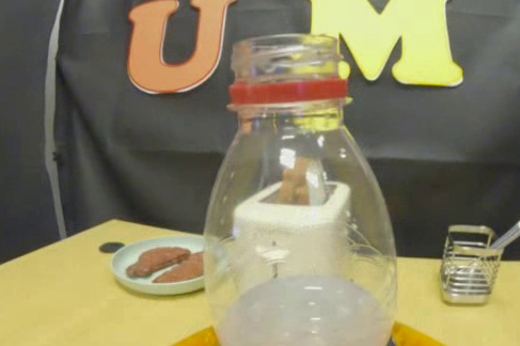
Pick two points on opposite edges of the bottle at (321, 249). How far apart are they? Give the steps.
Real size ≈ 5.5 cm
Opposite edges: (205, 249), (394, 249)
Apparent size = 394 - 205 = 189 px
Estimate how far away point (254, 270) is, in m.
0.090
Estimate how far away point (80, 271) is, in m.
0.522
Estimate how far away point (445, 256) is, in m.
0.486
